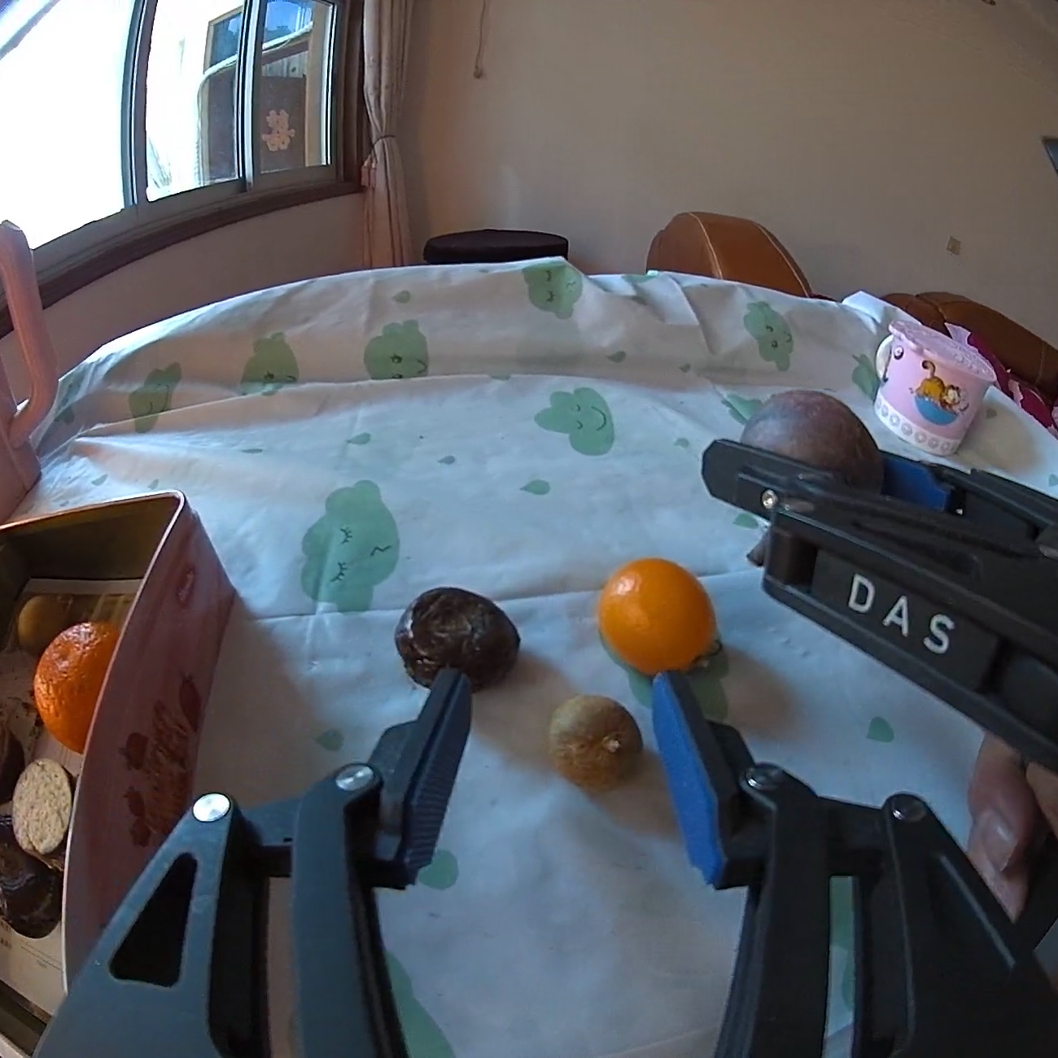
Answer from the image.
After a left-right flip of the picture, where would the small orange at (x=654, y=613) sit relative to the dark wrinkled fruit at (x=456, y=637): right or left?
left

Placing cropped thumbnails of the small orange at (x=654, y=613) and the dark wrinkled fruit at (x=456, y=637) side by side in their original left-to-right order, which would be at the right end, the dark wrinkled fruit at (x=456, y=637) or the small orange at (x=654, y=613)?
the small orange

